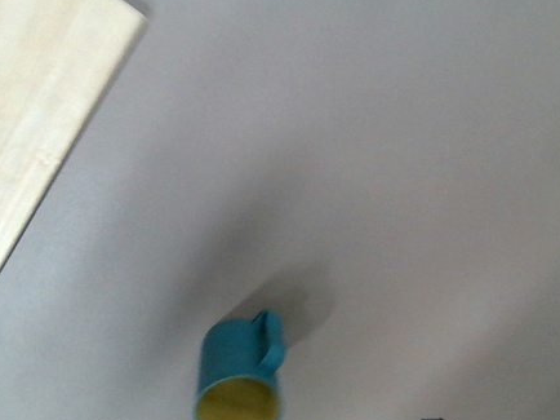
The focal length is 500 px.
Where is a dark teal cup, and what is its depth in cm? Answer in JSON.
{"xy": [243, 350], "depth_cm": 45.9}
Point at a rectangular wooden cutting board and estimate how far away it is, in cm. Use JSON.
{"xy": [13, 42], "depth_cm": 36.5}
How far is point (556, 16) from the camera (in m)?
0.430
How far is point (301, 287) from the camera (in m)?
0.508
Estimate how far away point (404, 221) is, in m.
0.495
